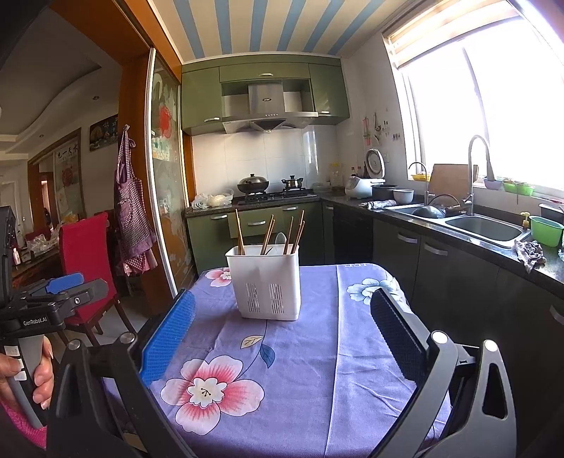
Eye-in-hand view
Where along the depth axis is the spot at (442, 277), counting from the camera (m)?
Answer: ~0.64 meters
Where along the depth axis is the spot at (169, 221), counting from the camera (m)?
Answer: ~1.51 meters
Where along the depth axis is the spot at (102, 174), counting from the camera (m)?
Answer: ~2.08 meters
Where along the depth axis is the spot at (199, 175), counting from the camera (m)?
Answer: ~2.28 meters
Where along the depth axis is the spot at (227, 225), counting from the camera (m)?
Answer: ~1.91 meters
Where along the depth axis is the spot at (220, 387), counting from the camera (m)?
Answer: ~0.27 meters
